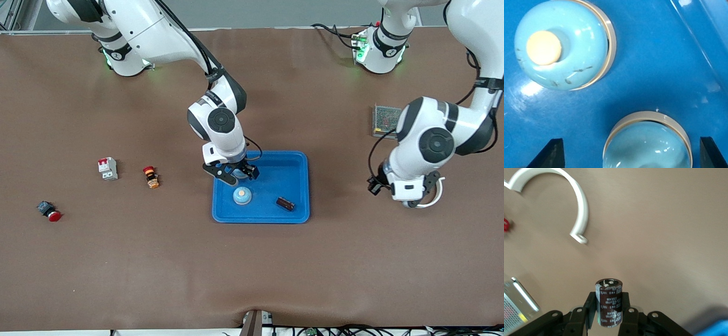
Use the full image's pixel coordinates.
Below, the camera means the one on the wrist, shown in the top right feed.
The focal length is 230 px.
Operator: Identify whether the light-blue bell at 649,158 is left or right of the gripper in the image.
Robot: right
